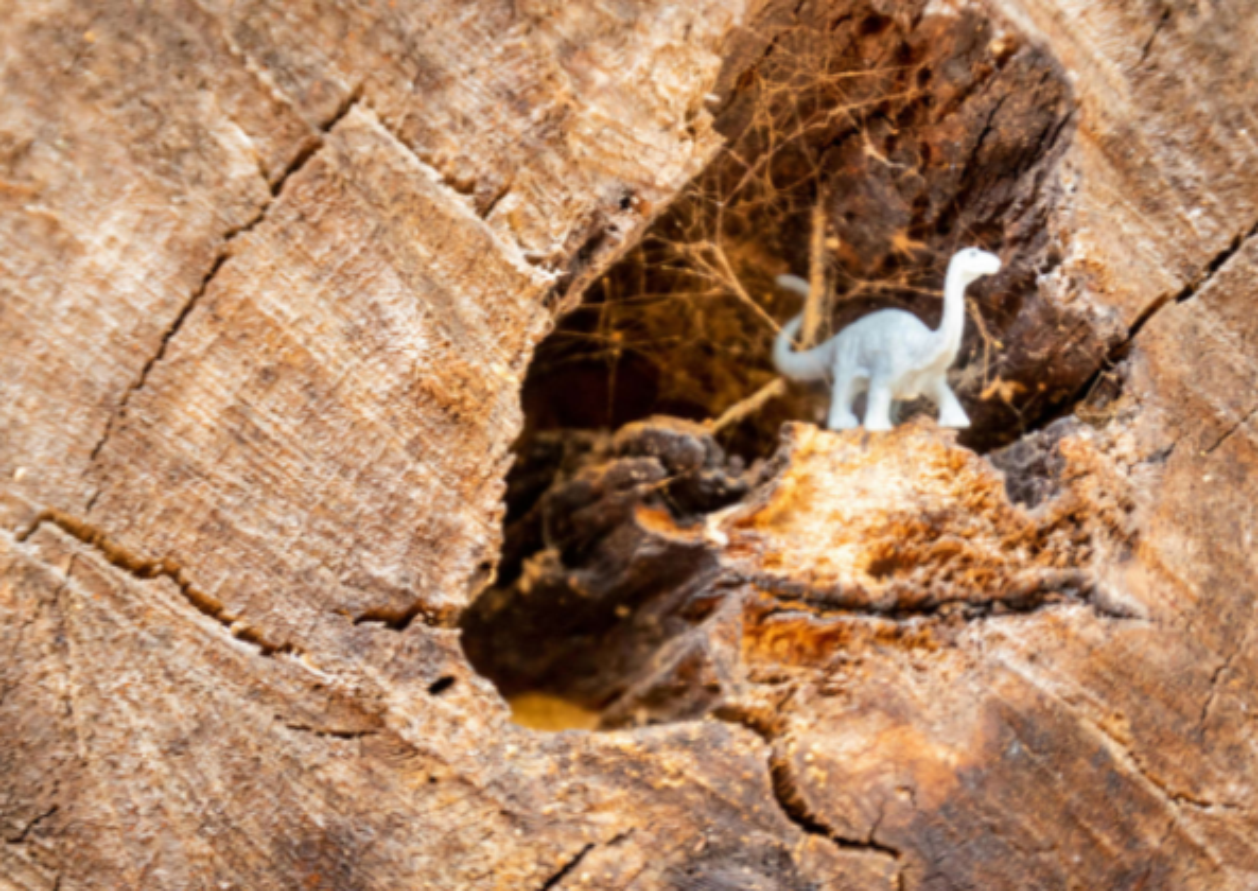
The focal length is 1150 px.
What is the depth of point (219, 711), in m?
0.11
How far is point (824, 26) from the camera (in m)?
0.14
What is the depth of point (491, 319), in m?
0.12
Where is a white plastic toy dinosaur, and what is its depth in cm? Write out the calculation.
Location: (887, 353)
Endpoints: (792, 378), (1000, 266)
Span in the image = √((1000 - 792)² + (378 - 266)²) = 236 px
True span ≈ 3.0 cm
Depth = focal length · true span / span in the image = 1150 · 3.0 / 236 = 14.6 cm
